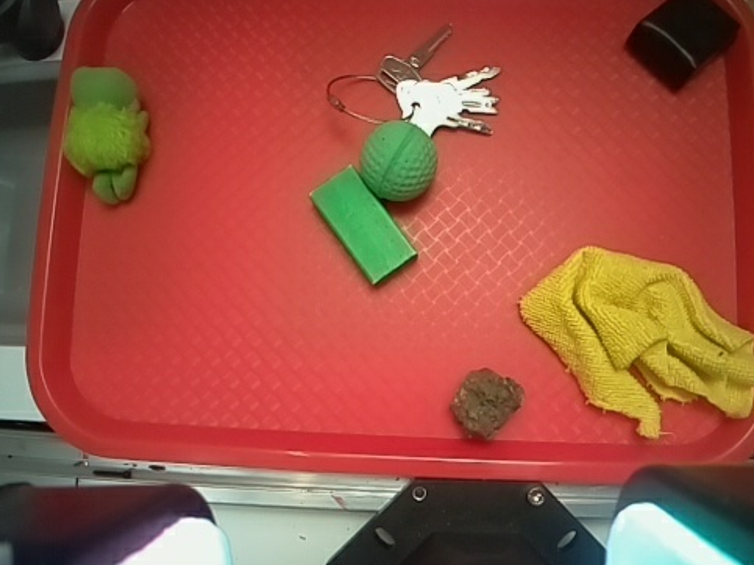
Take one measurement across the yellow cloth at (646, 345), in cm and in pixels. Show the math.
Physical size ≈ 11.5 cm
Opposite edges: (559, 266), (716, 409)
Apparent size = √((716 − 559)² + (409 − 266)²) = 212 px
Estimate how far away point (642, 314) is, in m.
0.262
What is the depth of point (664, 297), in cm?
26.4
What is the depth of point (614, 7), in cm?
30.1
